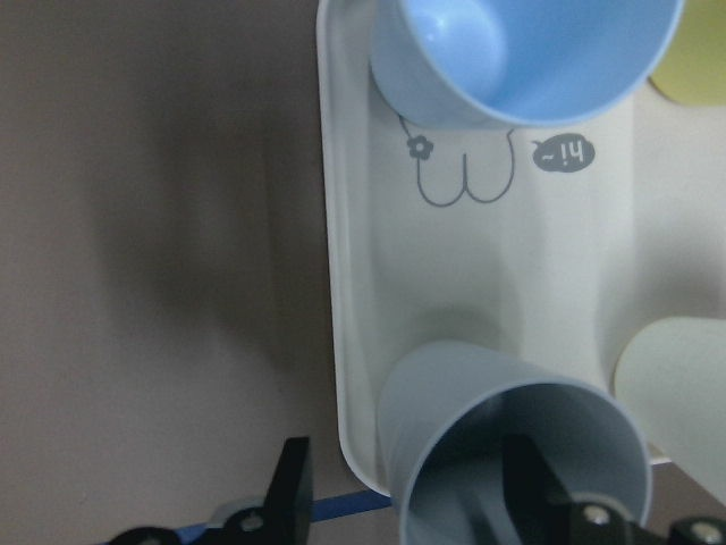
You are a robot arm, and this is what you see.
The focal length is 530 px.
[request] To line the hand up with the IKEA cup near <455, 63>, how far left or right, and how far up or down in inches? Roughly is fine. Count left and down as positive.
[reply] [-1, -5]
[request] What's the distance to the IKEA cup near <455, 63> from the camera position in inches? Roughly is fine.
[reply] 8
